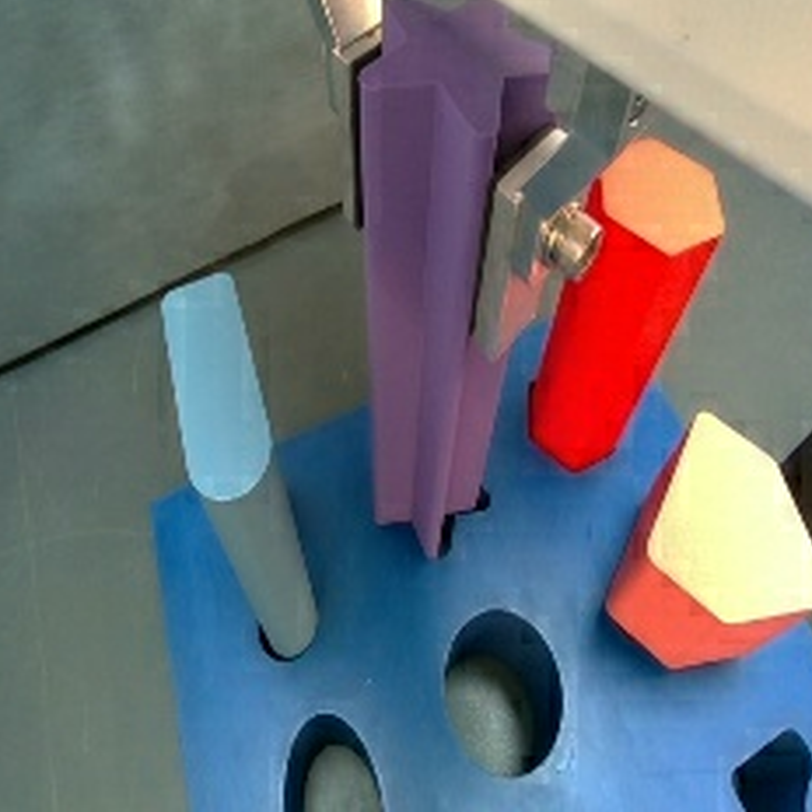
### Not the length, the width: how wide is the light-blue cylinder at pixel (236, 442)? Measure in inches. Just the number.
0.8

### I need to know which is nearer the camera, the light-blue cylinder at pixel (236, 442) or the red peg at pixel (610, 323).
light-blue cylinder

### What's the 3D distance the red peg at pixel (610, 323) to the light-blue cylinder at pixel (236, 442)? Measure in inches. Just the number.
4.9

